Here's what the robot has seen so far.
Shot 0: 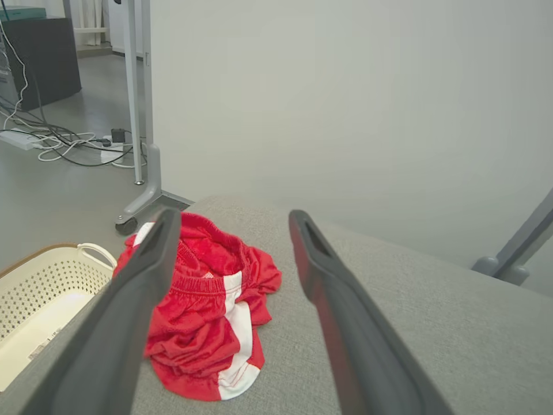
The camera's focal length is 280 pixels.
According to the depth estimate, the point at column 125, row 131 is 134 centimeters from the camera.
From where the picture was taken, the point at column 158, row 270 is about 7 centimeters away.
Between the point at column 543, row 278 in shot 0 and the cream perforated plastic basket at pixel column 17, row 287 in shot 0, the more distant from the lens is the point at column 543, row 278 in shot 0.
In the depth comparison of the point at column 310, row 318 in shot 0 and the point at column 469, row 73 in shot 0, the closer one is the point at column 310, row 318 in shot 0.
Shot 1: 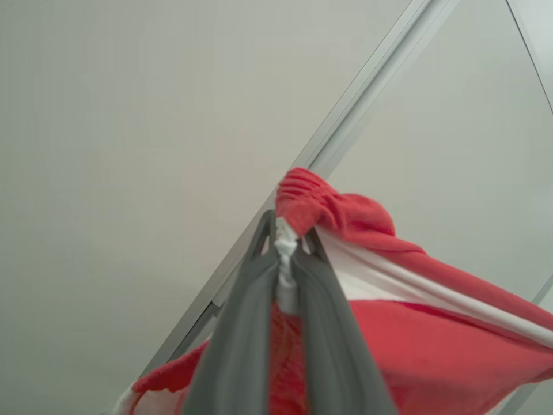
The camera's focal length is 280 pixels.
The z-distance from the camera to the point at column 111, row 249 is 38 centimeters.
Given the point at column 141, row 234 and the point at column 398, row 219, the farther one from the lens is the point at column 398, row 219.
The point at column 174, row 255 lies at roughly 41 centimeters from the camera.
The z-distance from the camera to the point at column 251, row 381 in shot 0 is 26 centimeters.
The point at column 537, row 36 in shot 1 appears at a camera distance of 49 centimeters.
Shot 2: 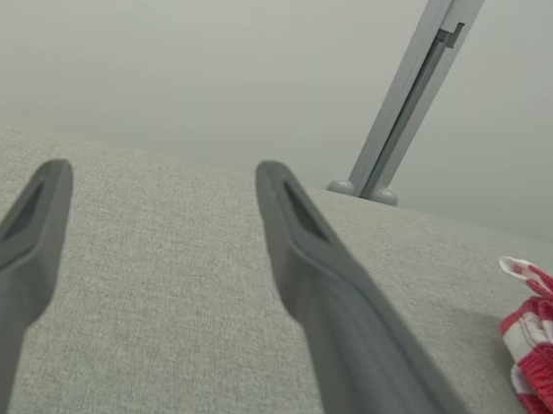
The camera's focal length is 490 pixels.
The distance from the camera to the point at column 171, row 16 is 61 centimeters.
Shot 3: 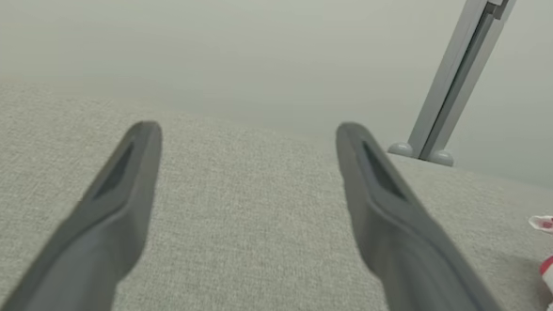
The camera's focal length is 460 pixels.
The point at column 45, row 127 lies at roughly 37 centimeters from the camera.
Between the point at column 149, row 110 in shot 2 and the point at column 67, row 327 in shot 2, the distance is 50 centimeters.
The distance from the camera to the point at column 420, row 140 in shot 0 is 64 centimeters.
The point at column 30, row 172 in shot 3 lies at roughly 31 centimeters from the camera.
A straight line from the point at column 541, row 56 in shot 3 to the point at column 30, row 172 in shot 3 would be 70 centimeters long.
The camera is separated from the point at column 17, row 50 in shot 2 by 61 centimeters.
